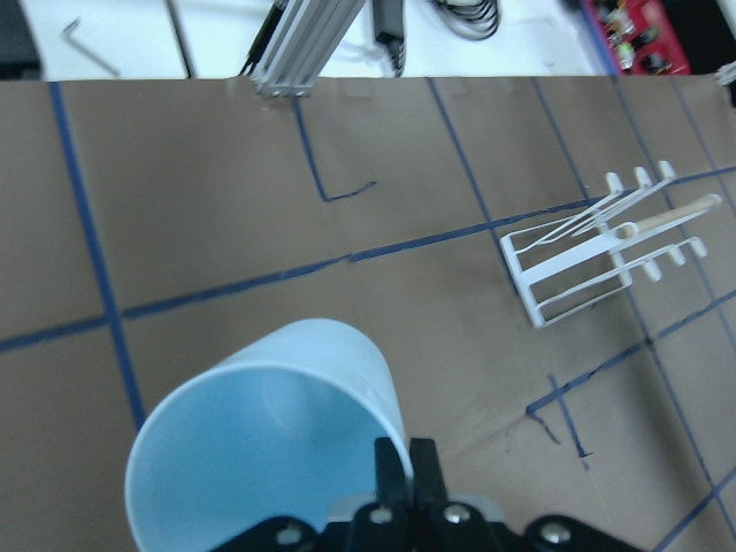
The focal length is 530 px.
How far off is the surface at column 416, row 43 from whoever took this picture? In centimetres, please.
around 91.0 cm

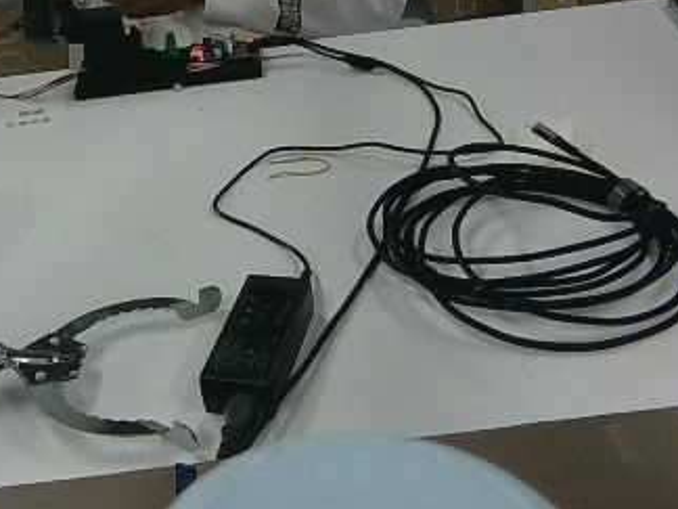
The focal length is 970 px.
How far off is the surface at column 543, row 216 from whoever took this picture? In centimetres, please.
around 74.1 cm

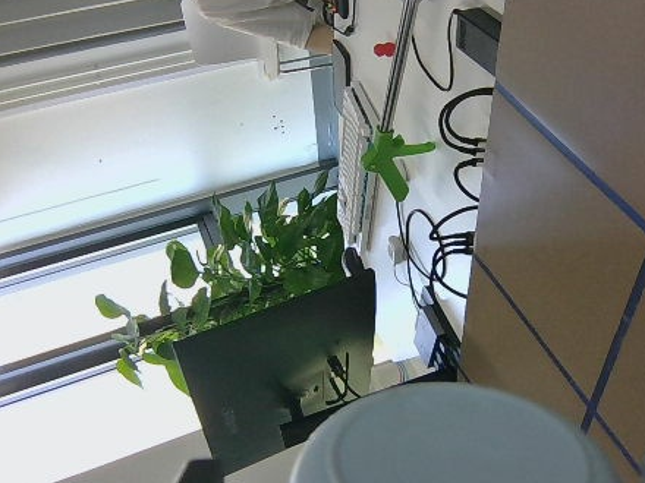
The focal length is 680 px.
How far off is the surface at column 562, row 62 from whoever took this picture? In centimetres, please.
around 54.6 cm

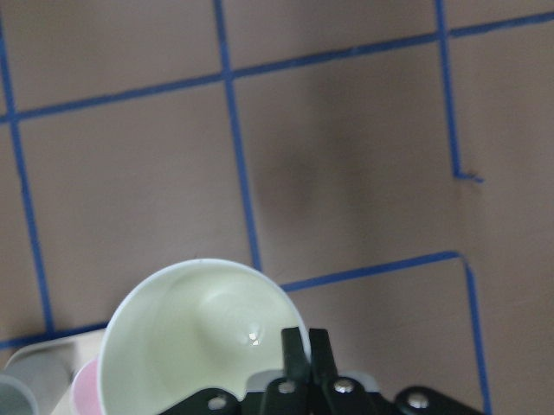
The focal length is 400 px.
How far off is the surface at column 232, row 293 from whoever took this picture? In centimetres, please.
around 20.8 cm

